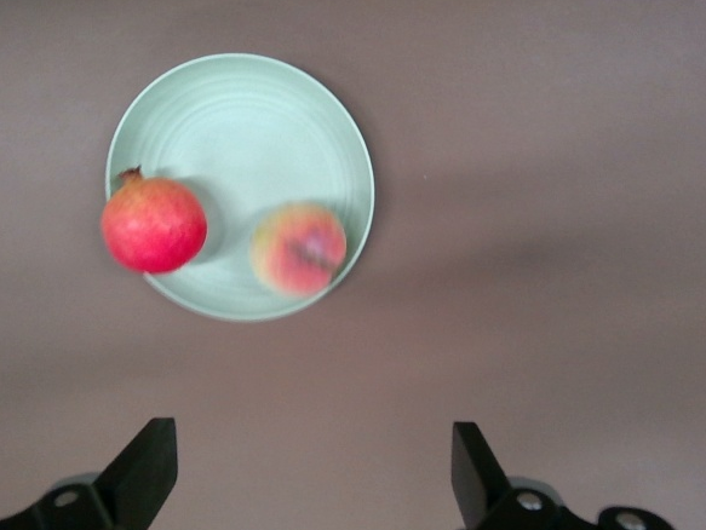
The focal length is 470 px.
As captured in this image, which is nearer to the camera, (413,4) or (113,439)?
(413,4)

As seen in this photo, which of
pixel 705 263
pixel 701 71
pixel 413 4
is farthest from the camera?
pixel 705 263

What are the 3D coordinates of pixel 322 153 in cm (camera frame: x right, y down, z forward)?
(-2.7, -9.9, 41.5)

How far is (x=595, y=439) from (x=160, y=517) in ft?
1.556

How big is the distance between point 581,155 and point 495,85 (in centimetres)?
10.5

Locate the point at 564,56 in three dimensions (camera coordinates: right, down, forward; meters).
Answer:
(0.187, -0.185, 0.410)

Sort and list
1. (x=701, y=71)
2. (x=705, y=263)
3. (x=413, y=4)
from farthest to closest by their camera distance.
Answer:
(x=705, y=263)
(x=701, y=71)
(x=413, y=4)

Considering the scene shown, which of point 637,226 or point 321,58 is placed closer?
point 321,58

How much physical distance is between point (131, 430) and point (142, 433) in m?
0.395

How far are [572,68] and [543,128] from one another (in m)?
0.057

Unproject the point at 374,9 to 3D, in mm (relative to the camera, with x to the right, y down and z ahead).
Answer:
(18, -218, 393)

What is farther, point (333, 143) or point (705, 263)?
point (705, 263)

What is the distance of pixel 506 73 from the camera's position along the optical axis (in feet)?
1.349

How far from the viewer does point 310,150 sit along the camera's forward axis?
1.361 ft

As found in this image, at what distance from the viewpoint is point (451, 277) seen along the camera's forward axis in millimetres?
453

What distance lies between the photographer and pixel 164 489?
142 mm

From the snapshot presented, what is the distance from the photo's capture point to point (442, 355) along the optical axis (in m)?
0.471

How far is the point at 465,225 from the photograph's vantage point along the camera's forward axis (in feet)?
1.449

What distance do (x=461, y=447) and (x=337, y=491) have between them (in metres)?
0.420

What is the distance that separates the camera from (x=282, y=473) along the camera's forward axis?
0.495 m

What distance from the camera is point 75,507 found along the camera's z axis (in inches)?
4.02

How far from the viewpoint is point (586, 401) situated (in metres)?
0.491

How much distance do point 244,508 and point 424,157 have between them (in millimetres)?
411
